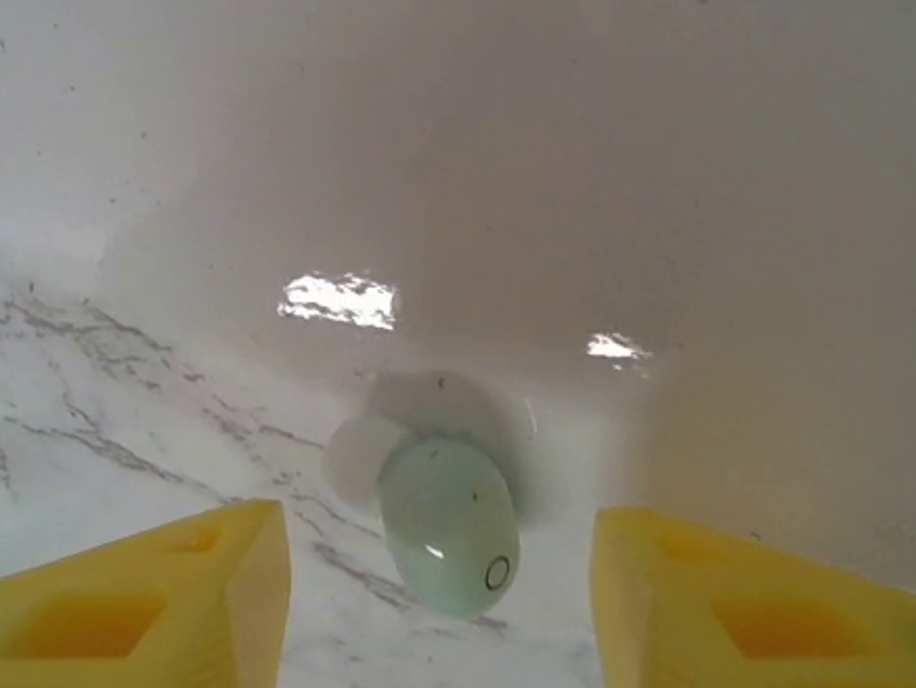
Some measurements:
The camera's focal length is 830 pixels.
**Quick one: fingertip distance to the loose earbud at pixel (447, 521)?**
0.002 meters

